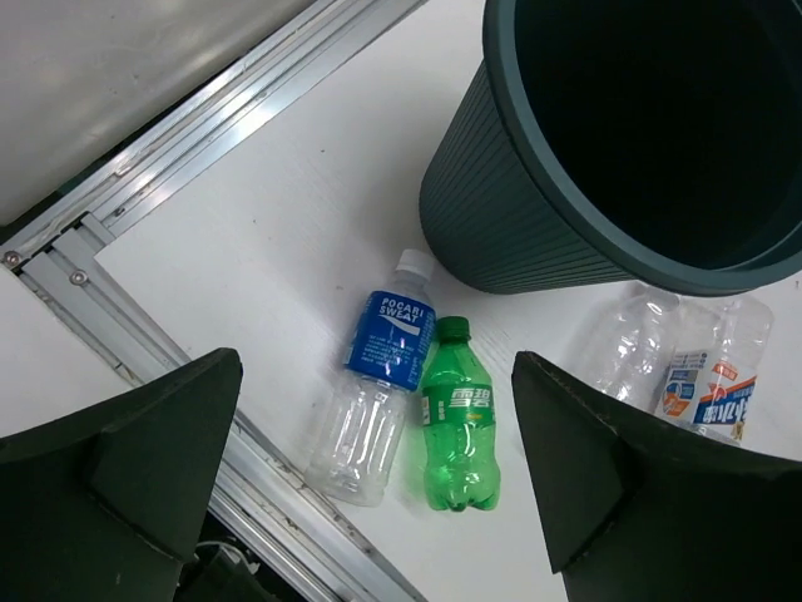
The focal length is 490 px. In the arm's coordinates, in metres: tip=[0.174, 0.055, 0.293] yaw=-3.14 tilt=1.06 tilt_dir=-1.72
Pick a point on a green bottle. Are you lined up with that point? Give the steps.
Green bottle: pixel (464, 475)
Going straight down, the gripper lands at: (299, 373)
Gap right in the picture ~ 0.128 m
Gap up in the picture ~ -0.081 m
Picture right, in the arm's axes = (cos(yaw), sin(yaw)) = (cos(-3.14), sin(-3.14)) = (-1.000, -0.002)
Picture up, in the arm's axes = (-sin(yaw), cos(yaw)) = (0.002, -1.000)
Move = gap right * picture right + gap up * picture up = 0.128 * (-1.000, -0.002) + (-0.081) * (0.002, -1.000) = (-0.128, 0.081) m
Goal = tip + move = (0.174, 0.055) + (-0.128, 0.081) = (0.046, 0.136) m
Distance to move = sqrt((-0.128)**2 + 0.081**2) = 0.151 m
Lined up (within 0.02 m)? 0.151 >= 0.02, so no
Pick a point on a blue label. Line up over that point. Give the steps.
Blue label: pixel (391, 344)
Going straight down, the gripper lands at: (299, 373)
Gap right in the picture ~ 0.066 m
Gap up in the picture ~ 0.023 m
Picture right, in the arm's axes = (cos(yaw), sin(yaw)) = (cos(-3.14), sin(-3.14)) = (-1.000, -0.002)
Picture up, in the arm's axes = (-sin(yaw), cos(yaw)) = (0.002, -1.000)
Move = gap right * picture right + gap up * picture up = 0.066 * (-1.000, -0.002) + 0.023 * (0.002, -1.000) = (-0.066, -0.023) m
Goal = tip + move = (0.174, 0.055) + (-0.066, -0.023) = (0.108, 0.032) m
Distance to move = sqrt((-0.066)**2 + (-0.023)**2) = 0.070 m
Already lined up (within 0.02 m)? 0.070 >= 0.02, so no
